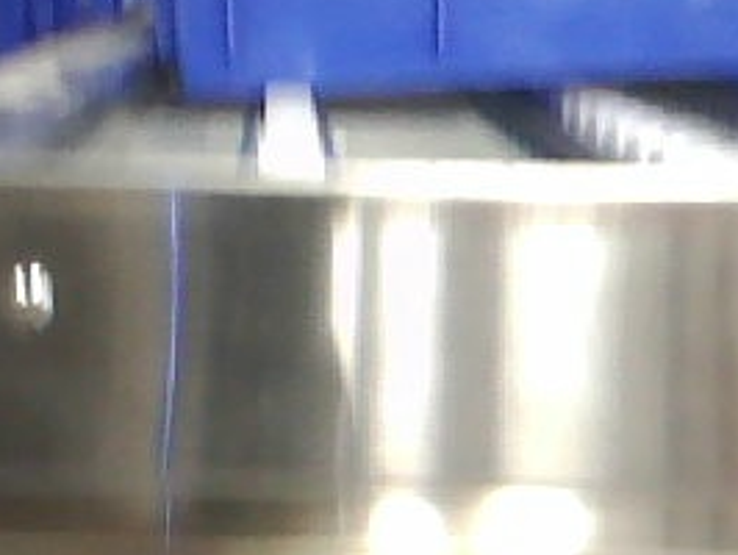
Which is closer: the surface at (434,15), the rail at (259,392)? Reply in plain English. Out of the surface at (434,15) and the rail at (259,392), closest to the camera is the rail at (259,392).
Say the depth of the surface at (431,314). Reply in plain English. Seen from the camera, the surface at (431,314) lies at a depth of 271 millimetres.
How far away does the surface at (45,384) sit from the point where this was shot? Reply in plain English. Relative to the camera, the surface at (45,384) sits at a depth of 268 millimetres.
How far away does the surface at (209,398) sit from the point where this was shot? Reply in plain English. The camera sees the surface at (209,398) at a depth of 271 millimetres.
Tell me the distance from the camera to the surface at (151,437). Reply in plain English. The distance from the camera to the surface at (151,437) is 272 millimetres.
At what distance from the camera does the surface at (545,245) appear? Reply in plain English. Looking through the camera, the surface at (545,245) is about 271 millimetres away.
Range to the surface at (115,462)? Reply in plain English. Relative to the camera, the surface at (115,462) sits at a depth of 273 millimetres.
